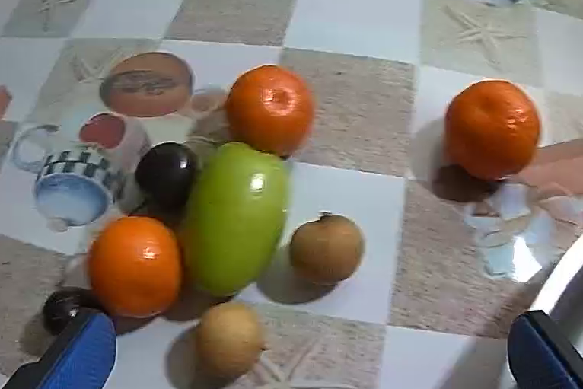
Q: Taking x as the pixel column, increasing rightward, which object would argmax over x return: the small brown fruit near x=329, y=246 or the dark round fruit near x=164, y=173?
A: the small brown fruit
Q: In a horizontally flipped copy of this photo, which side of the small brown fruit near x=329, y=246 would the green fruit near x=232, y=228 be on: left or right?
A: right
